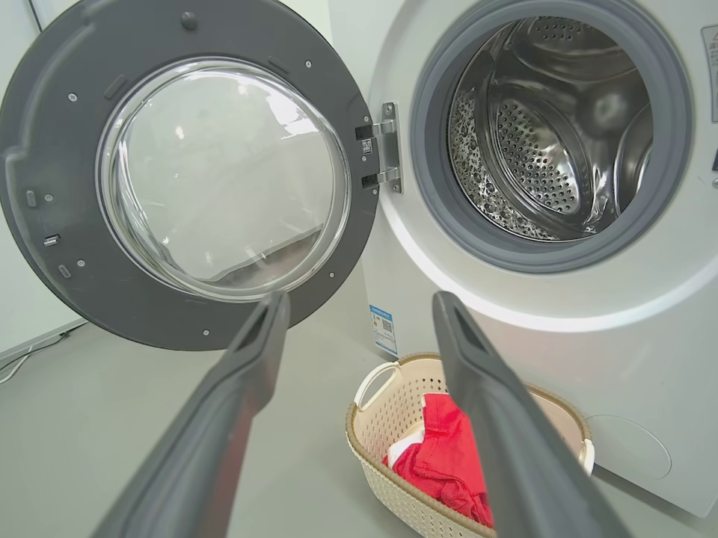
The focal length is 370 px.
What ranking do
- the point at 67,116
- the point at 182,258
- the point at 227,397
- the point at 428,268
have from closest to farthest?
the point at 227,397 → the point at 67,116 → the point at 182,258 → the point at 428,268

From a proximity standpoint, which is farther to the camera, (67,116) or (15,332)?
(15,332)

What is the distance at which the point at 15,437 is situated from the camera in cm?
65.7

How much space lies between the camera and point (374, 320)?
2.327 feet

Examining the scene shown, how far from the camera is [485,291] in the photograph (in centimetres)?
51.7

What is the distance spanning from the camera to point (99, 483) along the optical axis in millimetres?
558

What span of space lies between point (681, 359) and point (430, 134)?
37.7 centimetres

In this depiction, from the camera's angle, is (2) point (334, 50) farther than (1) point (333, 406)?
No

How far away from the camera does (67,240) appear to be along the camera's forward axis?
12.98 inches

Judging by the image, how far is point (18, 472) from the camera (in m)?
0.585

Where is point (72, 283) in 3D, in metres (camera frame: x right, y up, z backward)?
(-0.277, -0.014, -0.338)

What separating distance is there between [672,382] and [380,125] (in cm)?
45.2

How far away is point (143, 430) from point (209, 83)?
623 millimetres

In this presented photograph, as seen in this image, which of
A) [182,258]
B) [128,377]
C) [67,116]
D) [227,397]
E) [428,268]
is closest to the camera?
[227,397]

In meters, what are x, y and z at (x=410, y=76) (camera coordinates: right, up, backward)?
(0.060, 0.228, -0.455)

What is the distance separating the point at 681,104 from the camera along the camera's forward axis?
12.55 inches

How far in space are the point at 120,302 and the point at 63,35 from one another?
0.237m

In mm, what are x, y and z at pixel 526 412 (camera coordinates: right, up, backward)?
(30, -26, -66)

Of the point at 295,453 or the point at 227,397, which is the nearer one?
the point at 227,397

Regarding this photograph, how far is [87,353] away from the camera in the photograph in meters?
0.914

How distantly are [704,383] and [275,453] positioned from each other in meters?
0.584

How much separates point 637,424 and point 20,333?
1239 millimetres

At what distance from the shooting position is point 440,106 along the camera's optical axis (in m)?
0.470
